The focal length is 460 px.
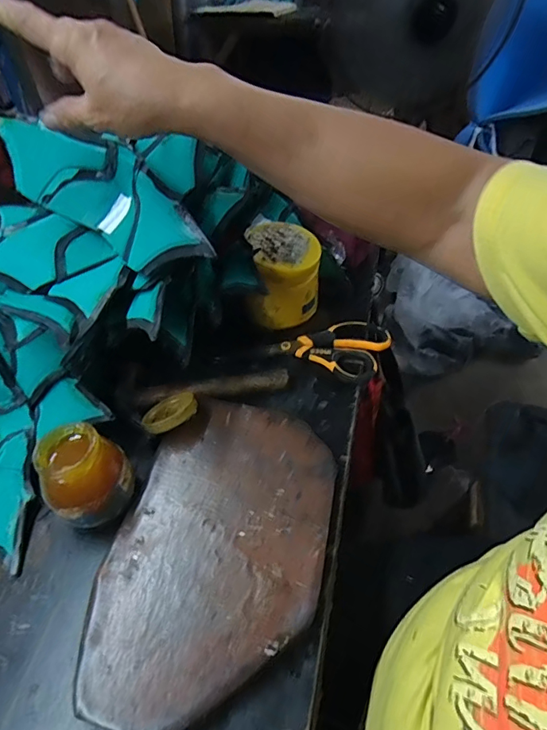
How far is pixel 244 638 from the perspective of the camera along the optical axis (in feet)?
1.097

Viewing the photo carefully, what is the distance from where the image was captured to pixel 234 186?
1.444 ft

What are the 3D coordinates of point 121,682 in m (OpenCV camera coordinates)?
(-0.104, 0.218, 0.320)

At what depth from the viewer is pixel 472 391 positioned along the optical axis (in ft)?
4.336

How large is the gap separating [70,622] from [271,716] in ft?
0.563

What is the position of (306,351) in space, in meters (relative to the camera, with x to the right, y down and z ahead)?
(0.039, -0.016, 0.537)

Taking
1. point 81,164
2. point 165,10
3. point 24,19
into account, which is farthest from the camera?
point 165,10

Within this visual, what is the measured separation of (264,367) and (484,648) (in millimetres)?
332

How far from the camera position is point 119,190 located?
48.0 centimetres

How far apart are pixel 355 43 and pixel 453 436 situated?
1.170m

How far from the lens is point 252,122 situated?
1.017 feet

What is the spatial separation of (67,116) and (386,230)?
252mm

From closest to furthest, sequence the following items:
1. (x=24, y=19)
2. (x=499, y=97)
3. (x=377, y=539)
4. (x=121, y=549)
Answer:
(x=24, y=19) → (x=121, y=549) → (x=377, y=539) → (x=499, y=97)

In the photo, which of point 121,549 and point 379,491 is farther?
point 379,491

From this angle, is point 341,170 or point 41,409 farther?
point 41,409

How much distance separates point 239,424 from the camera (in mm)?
463

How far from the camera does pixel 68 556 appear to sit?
15.81 inches

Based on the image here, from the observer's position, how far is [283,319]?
21.88 inches

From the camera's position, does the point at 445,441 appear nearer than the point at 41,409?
No

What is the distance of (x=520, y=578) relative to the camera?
0.245 metres

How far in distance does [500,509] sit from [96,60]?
2.202 feet

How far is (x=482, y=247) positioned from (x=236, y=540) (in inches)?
11.40

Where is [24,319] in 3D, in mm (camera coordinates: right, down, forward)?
(-214, -39, 399)
